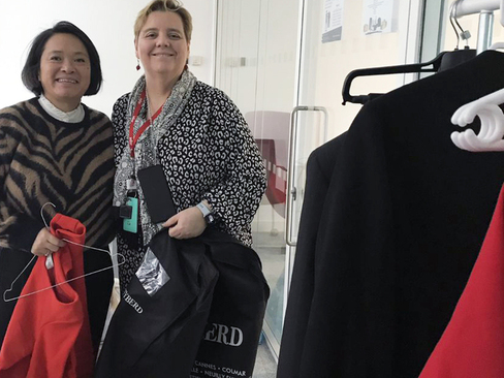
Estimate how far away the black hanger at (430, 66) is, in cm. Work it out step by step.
Edge pixels: (342, 84), (475, 56)
Actual size ≈ 21.9 cm
Size in pixels = sqrt((475 - 342)^2 + (84 - 56)^2) = 136 px
Focal length ≈ 520 px
Depth = focal length * actual size / size in pixels = 520 * 21.9 / 136 = 83.7 cm
